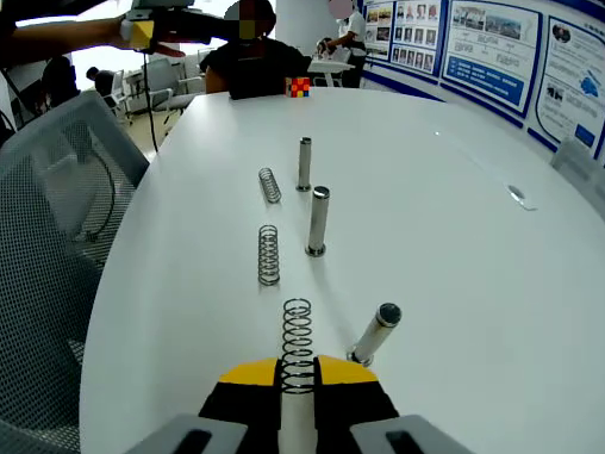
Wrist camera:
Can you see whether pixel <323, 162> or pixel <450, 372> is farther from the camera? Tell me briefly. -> Pixel <323, 162>, by depth.
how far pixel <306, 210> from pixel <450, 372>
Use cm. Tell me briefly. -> About 19.1 cm apart.
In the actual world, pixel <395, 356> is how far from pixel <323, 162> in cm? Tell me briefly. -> 25.5 cm or so.
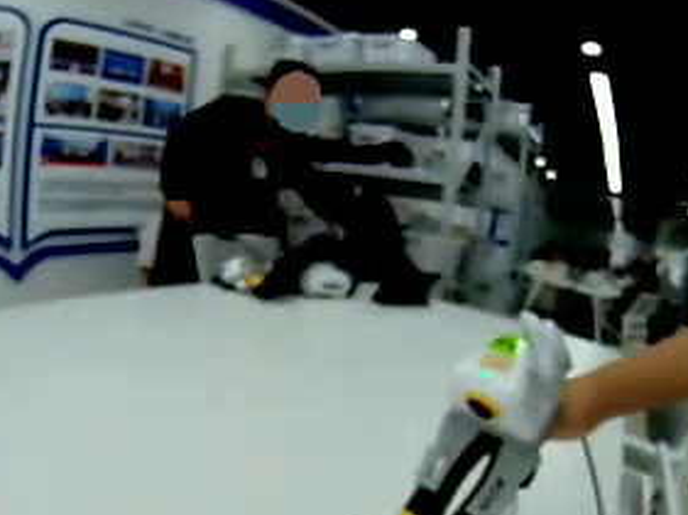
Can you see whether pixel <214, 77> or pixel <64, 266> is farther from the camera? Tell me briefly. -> Pixel <214, 77>, by depth.
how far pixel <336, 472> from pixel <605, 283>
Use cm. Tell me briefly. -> About 511.8 cm apart.
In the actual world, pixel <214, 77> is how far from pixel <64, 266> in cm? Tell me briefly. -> 141.3 cm or so.
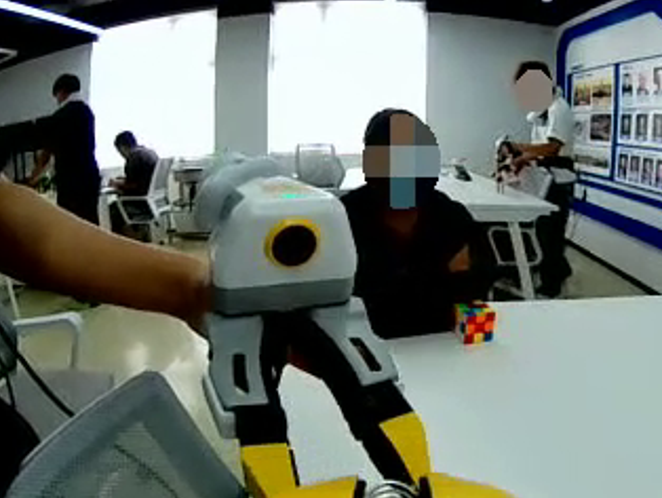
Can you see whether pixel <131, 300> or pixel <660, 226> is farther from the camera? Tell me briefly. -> Pixel <660, 226>, by depth.
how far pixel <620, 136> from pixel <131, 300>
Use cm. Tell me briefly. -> About 391.5 cm apart.
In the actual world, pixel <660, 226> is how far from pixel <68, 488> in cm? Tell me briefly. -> 351.9 cm or so.
